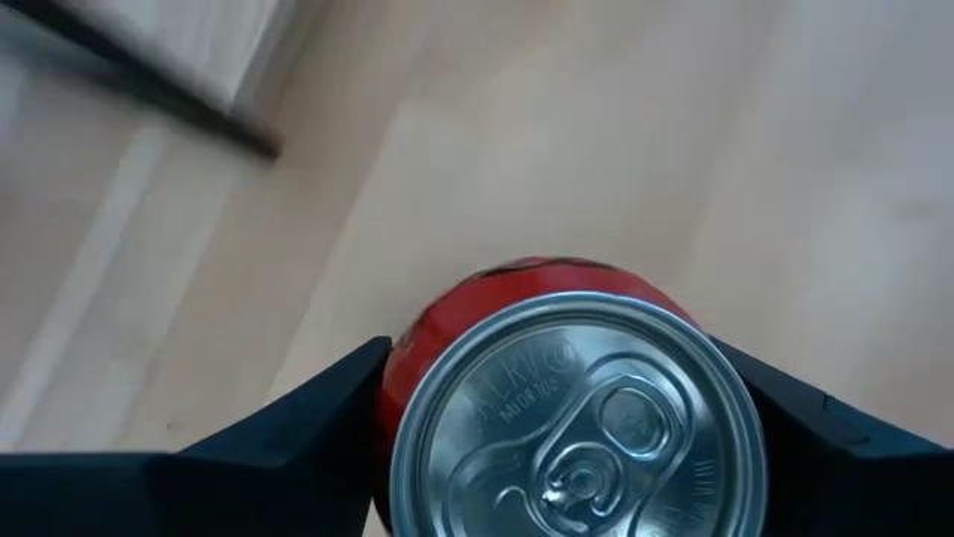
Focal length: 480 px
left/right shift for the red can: Left 0.5 centimetres.
